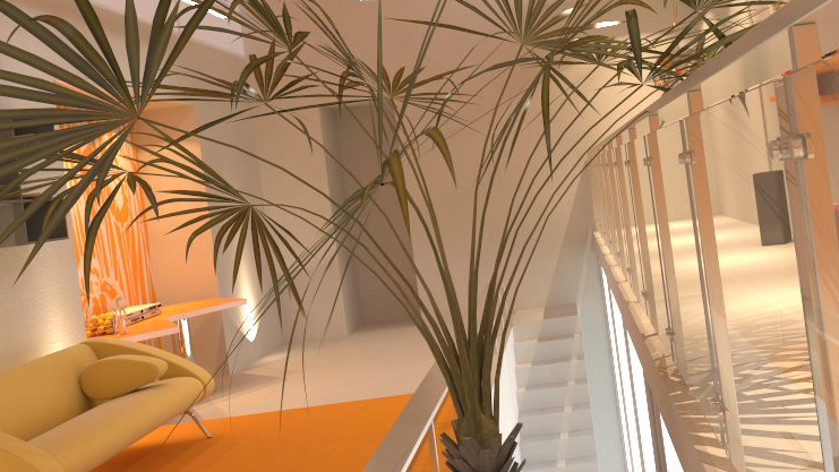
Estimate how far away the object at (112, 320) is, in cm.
802.0
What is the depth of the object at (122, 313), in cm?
734.1
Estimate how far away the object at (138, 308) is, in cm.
837.5
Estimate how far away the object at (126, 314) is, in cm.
802.0
